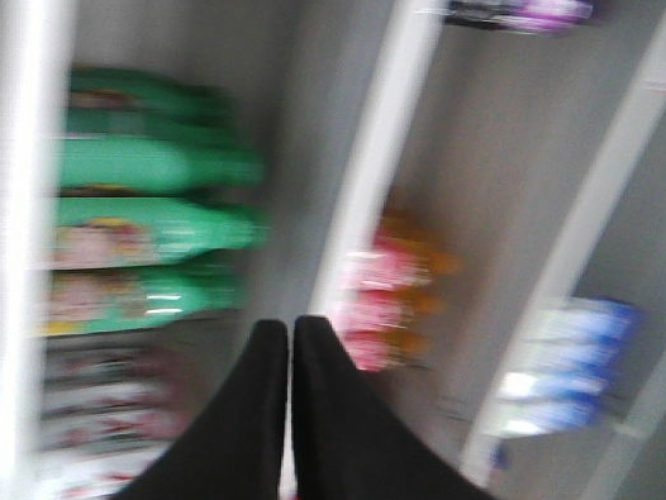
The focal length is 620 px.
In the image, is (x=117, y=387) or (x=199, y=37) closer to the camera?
(x=199, y=37)

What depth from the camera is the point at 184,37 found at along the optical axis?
742 mm

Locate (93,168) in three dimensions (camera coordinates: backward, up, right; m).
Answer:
(-0.567, 0.075, -0.224)

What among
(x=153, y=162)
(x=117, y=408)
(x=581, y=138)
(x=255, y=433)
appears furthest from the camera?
(x=117, y=408)

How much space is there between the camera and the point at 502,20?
59.7cm

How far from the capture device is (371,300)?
0.78 m

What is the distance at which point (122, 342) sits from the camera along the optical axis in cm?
78.1

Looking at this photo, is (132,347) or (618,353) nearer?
(132,347)

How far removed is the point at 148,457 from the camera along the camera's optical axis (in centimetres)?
86.3

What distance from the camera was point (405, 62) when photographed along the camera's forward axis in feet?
1.63

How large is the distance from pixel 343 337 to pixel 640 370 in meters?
0.48

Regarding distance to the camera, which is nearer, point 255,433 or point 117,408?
point 255,433

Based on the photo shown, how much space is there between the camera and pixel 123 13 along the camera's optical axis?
705 mm

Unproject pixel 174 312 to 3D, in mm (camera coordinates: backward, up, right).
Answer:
(-591, -59, -151)

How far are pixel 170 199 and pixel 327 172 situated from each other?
162 millimetres

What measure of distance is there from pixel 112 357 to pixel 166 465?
0.77m

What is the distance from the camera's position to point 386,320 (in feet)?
2.65

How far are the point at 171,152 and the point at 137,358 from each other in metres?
0.30

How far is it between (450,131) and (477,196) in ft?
0.35

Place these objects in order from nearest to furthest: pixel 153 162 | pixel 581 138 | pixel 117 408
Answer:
pixel 153 162, pixel 581 138, pixel 117 408

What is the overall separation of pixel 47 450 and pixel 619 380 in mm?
844

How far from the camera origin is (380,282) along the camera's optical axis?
78.2 centimetres

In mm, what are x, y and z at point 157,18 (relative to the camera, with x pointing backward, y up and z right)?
(-723, 279, -211)
